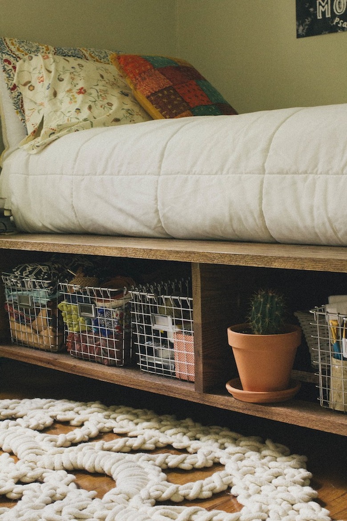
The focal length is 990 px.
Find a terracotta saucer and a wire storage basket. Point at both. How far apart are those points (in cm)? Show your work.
Terracotta saucer: pixel (261, 396), depth ≈ 203.7 cm
Wire storage basket: pixel (163, 329), depth ≈ 227.3 cm
Difference in the image plane ≈ 23.5 cm
Depth difference = 227.3 - 203.7 = 23.6 cm
Total distance = √(difference in the image plane² + depth difference²) = √(23.5² + 23.6²) = 33.3 cm
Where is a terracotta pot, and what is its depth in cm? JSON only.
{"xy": [264, 357], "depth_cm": 204.0}
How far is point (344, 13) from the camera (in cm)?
312.4
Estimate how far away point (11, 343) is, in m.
2.643
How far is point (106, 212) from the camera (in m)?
2.411
